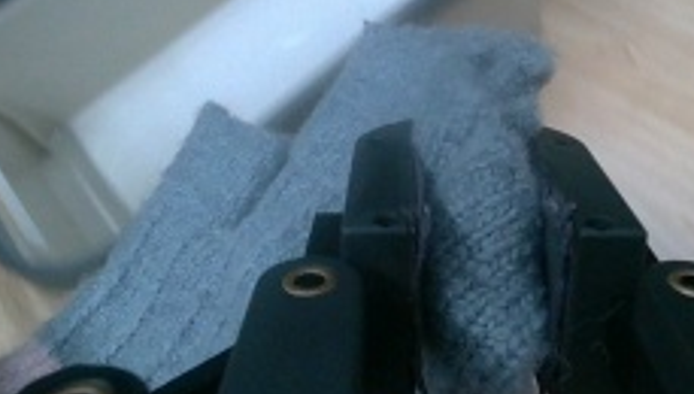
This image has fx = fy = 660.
From the lens, the spot at pixel (434, 310) is about 0.083 metres away.
From the lens, the spot at pixel (310, 356) is about 0.061 metres away.
The 3D distance between the spot at pixel (225, 277) and the spot at pixel (271, 192) comes to 0.019 metres.
Comparing the spot at pixel (462, 177) and the spot at pixel (225, 277), the more distant object is the spot at pixel (225, 277).
